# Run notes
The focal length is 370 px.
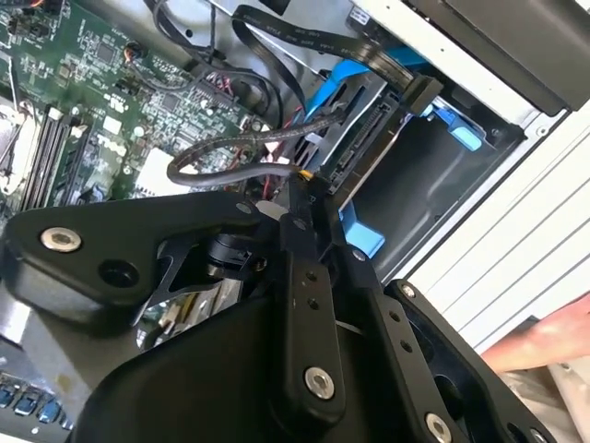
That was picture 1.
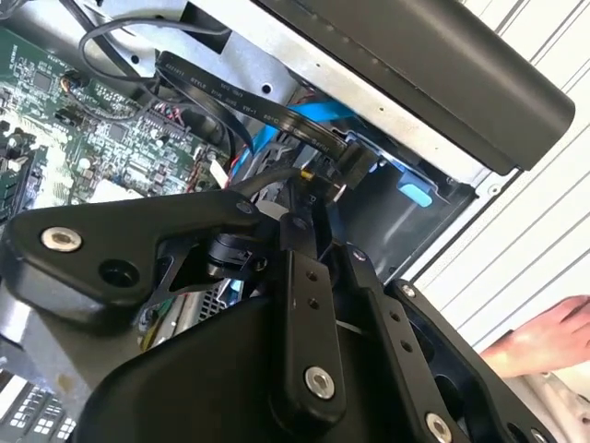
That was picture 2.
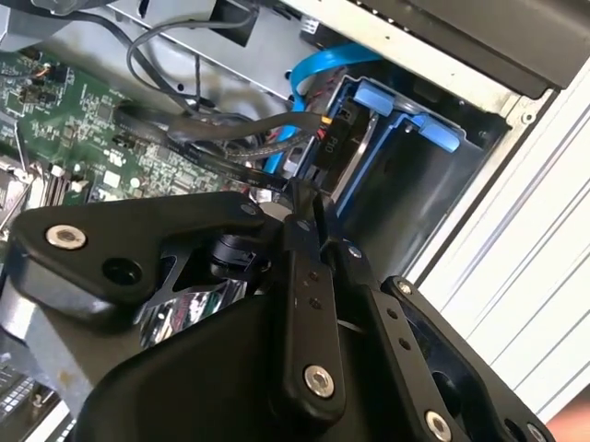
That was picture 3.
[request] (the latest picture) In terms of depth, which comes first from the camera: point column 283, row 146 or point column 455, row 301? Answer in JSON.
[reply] {"result": "point column 283, row 146"}
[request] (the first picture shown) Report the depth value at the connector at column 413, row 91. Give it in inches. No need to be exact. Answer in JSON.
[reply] {"result_in": 5}
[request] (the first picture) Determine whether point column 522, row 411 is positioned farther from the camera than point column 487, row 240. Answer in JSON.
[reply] {"result": false}
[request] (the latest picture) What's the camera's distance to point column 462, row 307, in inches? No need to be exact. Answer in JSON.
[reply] {"result_in": 14}
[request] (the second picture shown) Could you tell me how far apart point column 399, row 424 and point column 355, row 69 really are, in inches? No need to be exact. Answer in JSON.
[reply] {"result_in": 4}
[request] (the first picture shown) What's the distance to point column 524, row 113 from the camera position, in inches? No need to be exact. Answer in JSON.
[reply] {"result_in": 6}
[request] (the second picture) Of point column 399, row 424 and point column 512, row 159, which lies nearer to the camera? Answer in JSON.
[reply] {"result": "point column 399, row 424"}
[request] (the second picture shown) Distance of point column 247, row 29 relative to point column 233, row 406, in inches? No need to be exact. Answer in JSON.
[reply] {"result_in": 4}
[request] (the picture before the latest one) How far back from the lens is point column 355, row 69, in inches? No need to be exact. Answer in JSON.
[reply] {"result_in": 5}
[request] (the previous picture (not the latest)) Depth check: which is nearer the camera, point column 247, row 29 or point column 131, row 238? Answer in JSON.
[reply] {"result": "point column 131, row 238"}
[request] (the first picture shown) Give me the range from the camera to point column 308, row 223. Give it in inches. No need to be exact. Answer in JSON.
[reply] {"result_in": 5}
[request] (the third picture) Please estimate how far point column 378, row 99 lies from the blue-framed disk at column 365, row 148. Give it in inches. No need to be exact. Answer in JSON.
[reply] {"result_in": 1}
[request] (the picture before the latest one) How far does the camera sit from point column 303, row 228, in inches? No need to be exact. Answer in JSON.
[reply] {"result_in": 5}
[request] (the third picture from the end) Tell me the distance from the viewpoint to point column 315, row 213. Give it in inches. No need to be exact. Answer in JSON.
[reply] {"result_in": 6}
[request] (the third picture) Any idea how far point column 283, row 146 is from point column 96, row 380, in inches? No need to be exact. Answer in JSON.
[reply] {"result_in": 6}
